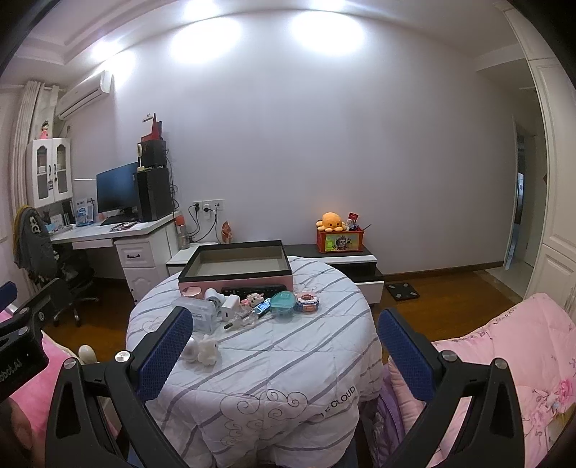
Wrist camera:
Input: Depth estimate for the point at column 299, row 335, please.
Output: 0.38 m
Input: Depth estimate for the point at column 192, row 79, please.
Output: 1.31 m
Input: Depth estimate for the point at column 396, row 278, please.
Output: 1.89 m
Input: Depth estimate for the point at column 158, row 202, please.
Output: 1.38 m
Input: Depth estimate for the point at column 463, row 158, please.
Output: 1.54 m
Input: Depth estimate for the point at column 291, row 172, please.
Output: 1.60 m
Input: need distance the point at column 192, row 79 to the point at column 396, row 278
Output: 2.51 m
